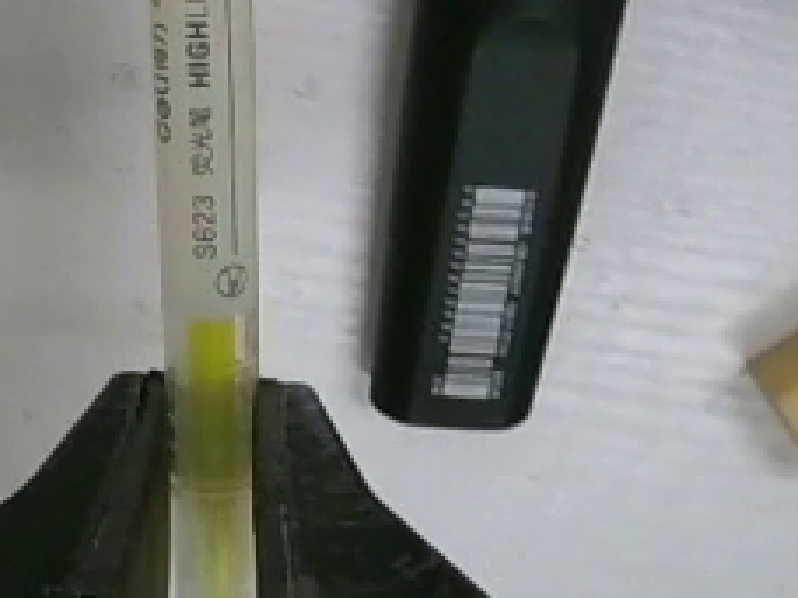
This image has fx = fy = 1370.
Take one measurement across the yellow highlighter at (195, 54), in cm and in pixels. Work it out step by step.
Real span ~ 1.0 cm
Edge pixels: (153, 57), (251, 52)
Span in pixels = sqrt((251 - 153)**2 + (57 - 52)**2) = 98 px
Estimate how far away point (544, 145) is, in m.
0.177
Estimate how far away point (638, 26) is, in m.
0.186
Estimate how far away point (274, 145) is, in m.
0.191
